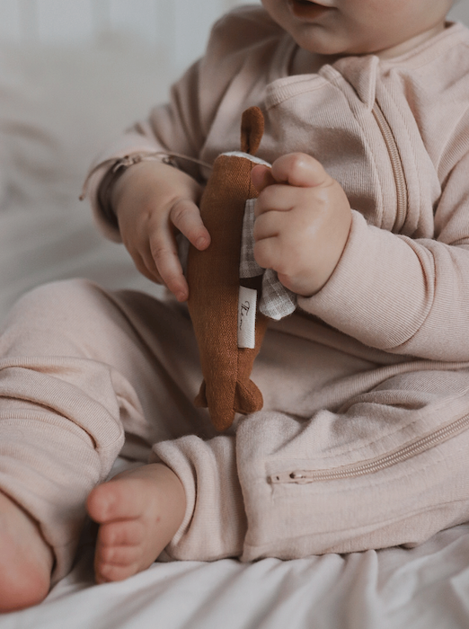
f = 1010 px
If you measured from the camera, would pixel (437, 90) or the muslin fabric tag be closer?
Out of pixel (437, 90) and the muslin fabric tag, closest to the camera is the muslin fabric tag.
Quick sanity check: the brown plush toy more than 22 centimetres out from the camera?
Yes.
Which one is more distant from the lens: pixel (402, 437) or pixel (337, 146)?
Of the two, pixel (402, 437) and pixel (337, 146), the farther is pixel (337, 146).
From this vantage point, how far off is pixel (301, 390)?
The z-distance from the camera to pixel (301, 390) is 49.5 centimetres.
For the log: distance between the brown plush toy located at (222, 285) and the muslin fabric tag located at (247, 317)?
Measured in 3D, the distance from the brown plush toy located at (222, 285) to the muslin fabric tag located at (247, 317) is 2.0 centimetres.
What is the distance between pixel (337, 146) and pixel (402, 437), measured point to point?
Pixel (402, 437) lies at a distance from pixel (337, 146) of about 15.5 centimetres.
